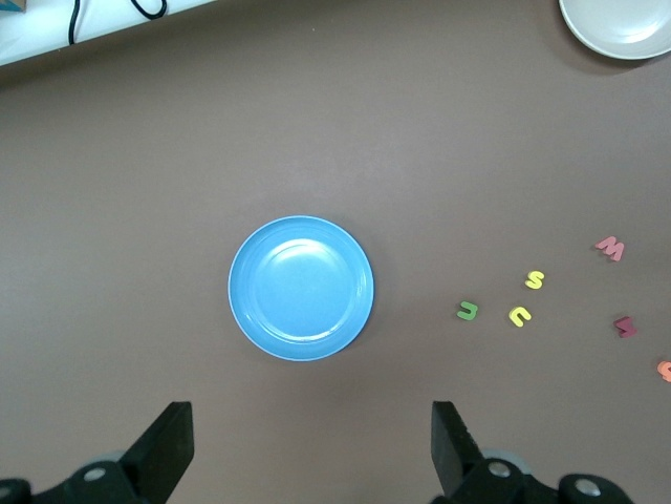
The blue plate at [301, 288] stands 2.1 cm high.
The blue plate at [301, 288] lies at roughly 56.9 cm from the camera.
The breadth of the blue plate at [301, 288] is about 19.6 cm.
